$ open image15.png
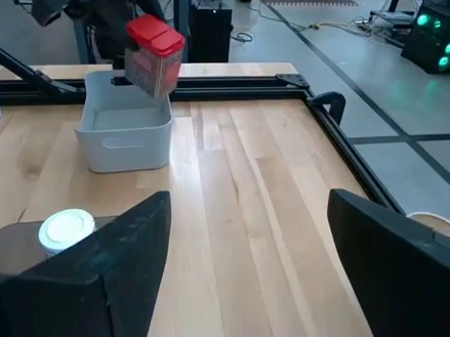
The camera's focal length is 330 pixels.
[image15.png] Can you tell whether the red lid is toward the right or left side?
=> left
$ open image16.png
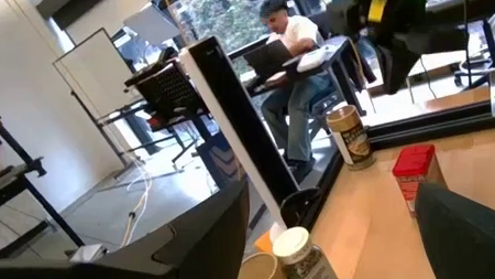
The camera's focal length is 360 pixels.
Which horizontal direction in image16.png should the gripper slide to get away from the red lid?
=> left
